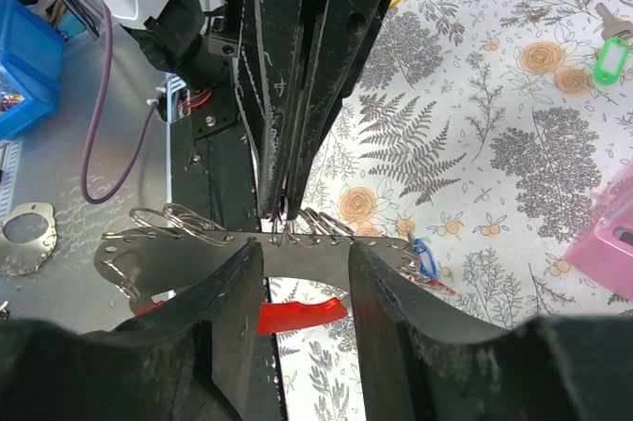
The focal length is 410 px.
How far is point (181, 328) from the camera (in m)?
0.073
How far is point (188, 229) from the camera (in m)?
0.161
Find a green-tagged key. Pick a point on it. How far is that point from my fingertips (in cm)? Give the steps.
Where the fingertips would meet: pixel (305, 250), depth: about 14.9 cm
Green-tagged key: pixel (615, 50), depth: about 37.5 cm
Forward = object depth - fingertip depth = 37.5 - 14.9 = 22.6 cm
Right of the fingertips: about 28.8 cm
Down from the fingertips: about -15.8 cm
Straight-line distance = sqrt(forward^2 + right^2 + down^2) = sqrt(22.6^2 + 28.8^2 + (-15.8)^2) = 39.9 cm
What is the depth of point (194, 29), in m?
0.494
